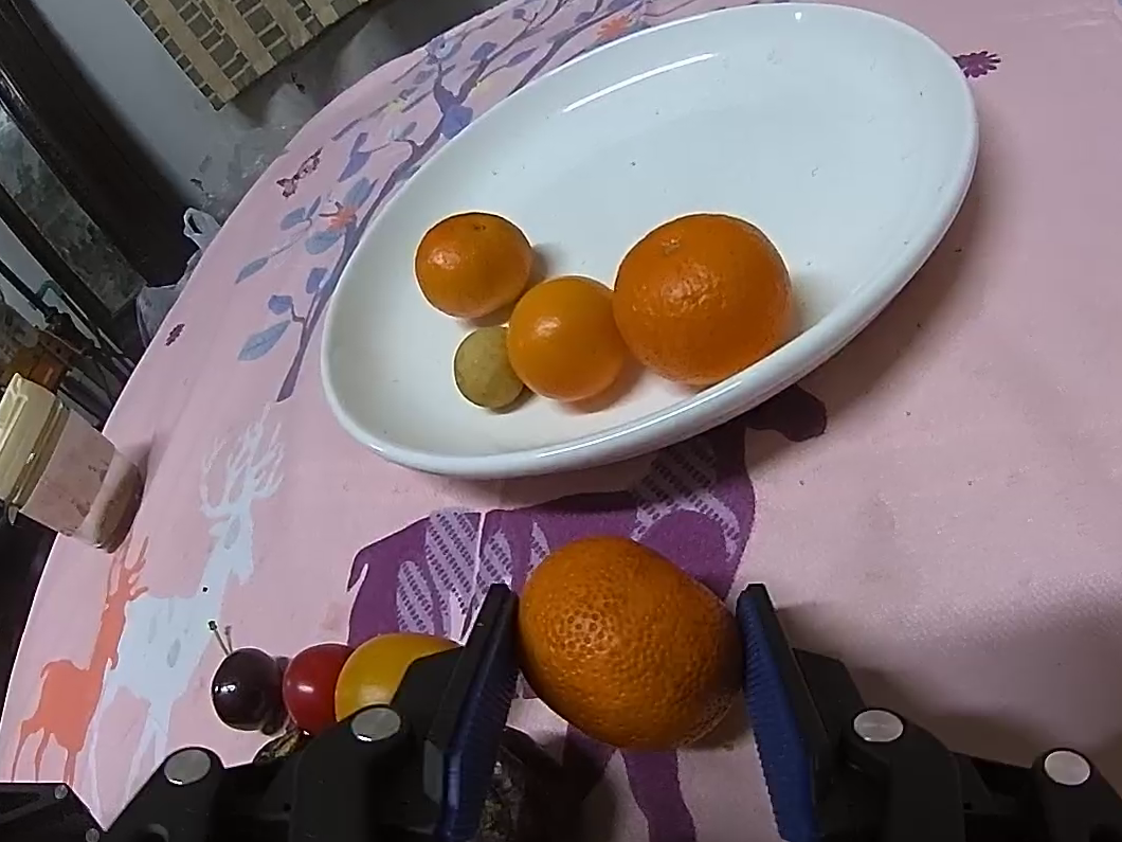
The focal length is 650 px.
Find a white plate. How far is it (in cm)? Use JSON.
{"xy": [822, 124], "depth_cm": 22.3}
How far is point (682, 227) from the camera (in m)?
0.157
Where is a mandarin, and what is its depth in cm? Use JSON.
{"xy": [705, 287], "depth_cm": 14.9}
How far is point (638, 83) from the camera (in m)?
0.290
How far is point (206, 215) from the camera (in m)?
1.111
